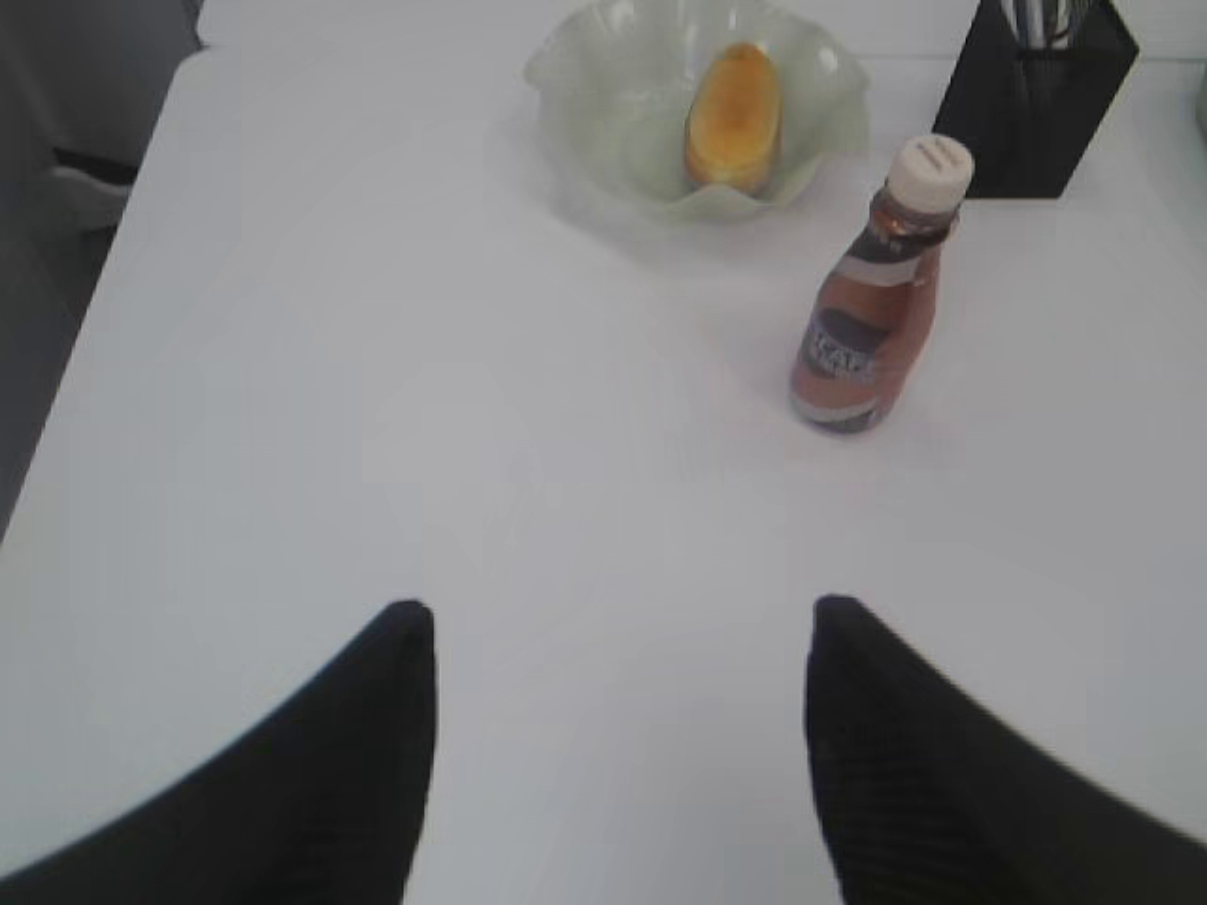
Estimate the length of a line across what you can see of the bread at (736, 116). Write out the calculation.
True span ≈ 5.2 cm
Opposite edges: (692, 107), (779, 125)
Apparent span = √((779 − 692)² + (125 − 107)²) = 89 px
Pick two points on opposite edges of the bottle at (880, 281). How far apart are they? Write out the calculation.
True span ≈ 4.6 cm
Opposite edges: (835, 266), (934, 299)
Apparent span = √((934 − 835)² + (299 − 266)²) = 104 px
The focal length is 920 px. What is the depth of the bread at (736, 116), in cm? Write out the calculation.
Distance = focal length × true span / apparent span = 920 × 5.2 / 89 = 53.8 cm
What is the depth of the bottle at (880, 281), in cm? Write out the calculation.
Distance = focal length × true span / apparent span = 920 × 4.6 / 104 = 40.7 cm
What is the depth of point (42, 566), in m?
0.433
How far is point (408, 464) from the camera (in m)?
0.468
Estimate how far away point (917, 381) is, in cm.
51.4
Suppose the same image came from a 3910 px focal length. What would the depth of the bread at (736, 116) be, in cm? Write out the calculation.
Distance = focal length × true span / apparent span = 3910 × 5.2 / 89 = 228.4 cm
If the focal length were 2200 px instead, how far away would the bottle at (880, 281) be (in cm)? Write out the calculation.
Distance = focal length × true span / apparent span = 2200 × 4.6 / 104 = 97.3 cm
